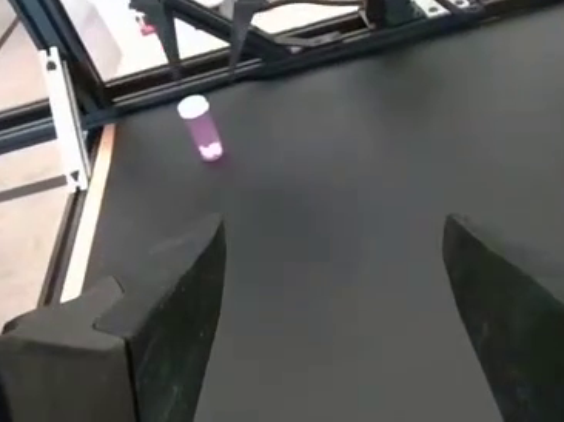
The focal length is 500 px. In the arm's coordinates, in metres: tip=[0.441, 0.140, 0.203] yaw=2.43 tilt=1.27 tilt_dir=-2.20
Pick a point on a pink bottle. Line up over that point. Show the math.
Pink bottle: at (201, 125)
Where the gripper would land: below the image
Error right in the image ≈ -0.135 m
Error up in the image ≈ 0.300 m
Image right, in the arm's axes = (cos(yaw), sin(yaw)) = (cos(2.43), sin(2.43)) = (-0.757, 0.653)
Image up, in the arm's axes = (-sin(yaw), cos(yaw)) = (-0.653, -0.757)
Move = error right * image right + error up * image up = -0.135 * (-0.757, 0.653) + 0.300 * (-0.653, -0.757) = (-0.094, -0.315) m
Goal = tip + move = (0.441, 0.140) + (-0.094, -0.315) = (0.347, -0.175) m
Length of the move = sqrt((-0.094)^2 + (-0.315)^2) = 0.329 m
Lined up already (within 0.02 m)? 0.329 >= 0.02, so no
